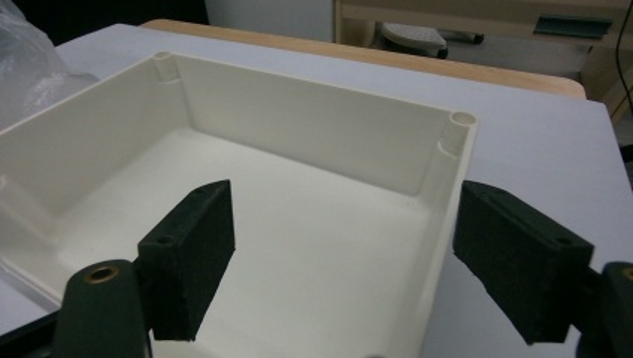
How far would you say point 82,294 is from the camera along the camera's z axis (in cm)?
5.7

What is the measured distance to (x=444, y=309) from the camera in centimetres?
20.0

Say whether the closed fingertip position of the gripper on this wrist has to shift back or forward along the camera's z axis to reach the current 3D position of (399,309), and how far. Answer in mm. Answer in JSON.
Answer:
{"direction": "forward", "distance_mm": 86}

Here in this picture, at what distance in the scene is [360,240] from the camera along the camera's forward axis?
23.8 centimetres

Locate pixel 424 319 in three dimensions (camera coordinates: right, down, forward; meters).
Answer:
(0.040, 0.052, 0.118)

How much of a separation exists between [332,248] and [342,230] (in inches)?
0.71

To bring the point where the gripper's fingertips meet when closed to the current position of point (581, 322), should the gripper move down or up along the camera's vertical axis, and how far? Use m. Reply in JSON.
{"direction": "down", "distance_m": 0.022}

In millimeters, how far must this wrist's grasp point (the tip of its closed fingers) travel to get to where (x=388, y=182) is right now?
167

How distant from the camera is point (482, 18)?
1231 mm

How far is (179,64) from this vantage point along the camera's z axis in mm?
309

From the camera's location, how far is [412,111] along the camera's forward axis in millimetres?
232

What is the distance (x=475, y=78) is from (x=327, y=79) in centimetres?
20.5

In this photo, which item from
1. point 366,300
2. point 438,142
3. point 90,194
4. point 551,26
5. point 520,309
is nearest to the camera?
point 520,309

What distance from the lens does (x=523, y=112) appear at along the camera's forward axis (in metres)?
0.353

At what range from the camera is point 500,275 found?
0.080 metres

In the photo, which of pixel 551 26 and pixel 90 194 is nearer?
pixel 90 194

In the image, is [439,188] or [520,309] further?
[439,188]

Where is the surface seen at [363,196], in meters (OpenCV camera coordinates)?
(0.040, 0.015, 0.270)

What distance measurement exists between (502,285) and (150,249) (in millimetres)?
81

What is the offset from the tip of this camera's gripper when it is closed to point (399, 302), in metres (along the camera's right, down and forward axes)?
(0.043, 0.071, 0.090)

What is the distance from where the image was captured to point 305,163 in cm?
30.2

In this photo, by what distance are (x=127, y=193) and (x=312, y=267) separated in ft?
0.592

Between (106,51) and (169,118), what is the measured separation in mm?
315

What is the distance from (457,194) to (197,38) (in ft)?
1.771

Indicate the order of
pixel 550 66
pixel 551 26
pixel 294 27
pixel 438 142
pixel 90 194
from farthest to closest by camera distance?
pixel 550 66
pixel 294 27
pixel 551 26
pixel 90 194
pixel 438 142

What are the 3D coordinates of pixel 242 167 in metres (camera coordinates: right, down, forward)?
(-0.068, -0.010, 0.303)

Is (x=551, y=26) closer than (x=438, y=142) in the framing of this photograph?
No
